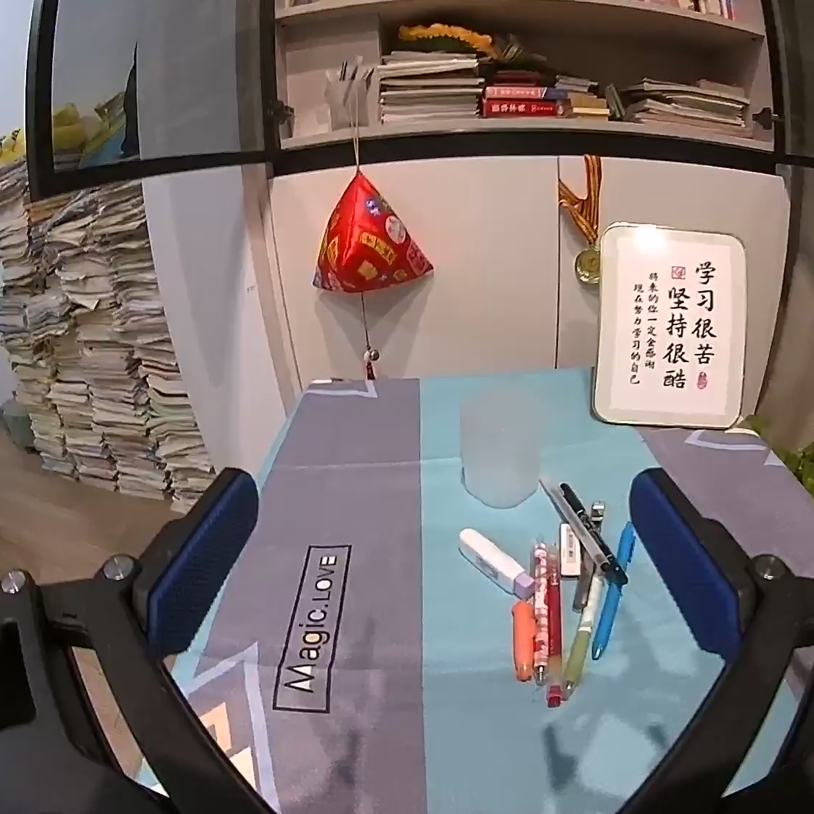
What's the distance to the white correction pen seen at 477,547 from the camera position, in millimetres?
321 millimetres.
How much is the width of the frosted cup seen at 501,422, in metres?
0.071 metres.
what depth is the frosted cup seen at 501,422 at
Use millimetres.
368 millimetres.
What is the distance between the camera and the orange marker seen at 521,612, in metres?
0.271 metres.
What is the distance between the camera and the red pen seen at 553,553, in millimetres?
329 millimetres.
